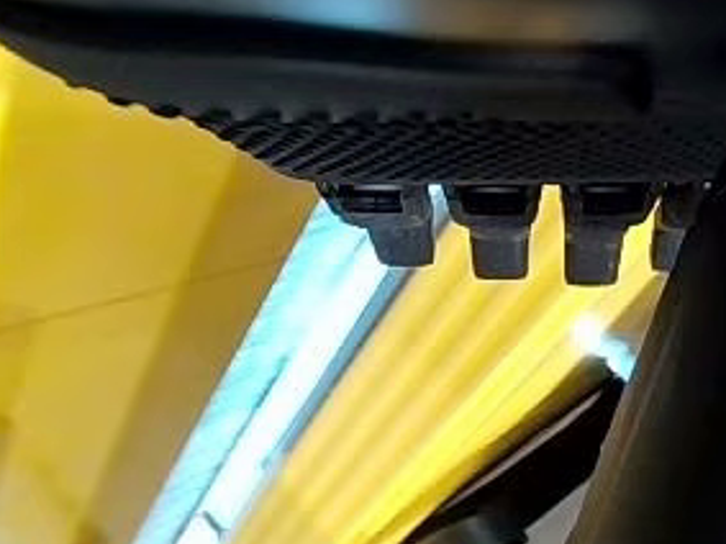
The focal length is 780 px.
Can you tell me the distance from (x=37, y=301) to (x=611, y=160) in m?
0.726

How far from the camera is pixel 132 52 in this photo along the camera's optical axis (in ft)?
0.232

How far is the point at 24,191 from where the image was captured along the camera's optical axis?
0.643 metres

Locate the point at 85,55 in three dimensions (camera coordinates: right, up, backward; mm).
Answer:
(-22, 17, -73)

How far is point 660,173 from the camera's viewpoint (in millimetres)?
83

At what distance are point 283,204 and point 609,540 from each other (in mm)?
779

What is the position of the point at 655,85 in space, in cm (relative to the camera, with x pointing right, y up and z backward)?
(2.3, 1.5, -5.9)

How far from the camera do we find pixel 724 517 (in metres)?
0.054

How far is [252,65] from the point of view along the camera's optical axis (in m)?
0.069

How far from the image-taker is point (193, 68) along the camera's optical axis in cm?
7.1

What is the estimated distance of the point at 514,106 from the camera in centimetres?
6.8

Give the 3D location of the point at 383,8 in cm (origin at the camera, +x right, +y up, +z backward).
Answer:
(0.2, 1.9, -6.0)

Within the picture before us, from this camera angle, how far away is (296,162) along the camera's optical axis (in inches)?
3.81

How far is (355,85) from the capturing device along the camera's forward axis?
0.069 m

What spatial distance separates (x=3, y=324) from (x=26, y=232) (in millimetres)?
113

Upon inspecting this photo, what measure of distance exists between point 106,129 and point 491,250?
0.533 m
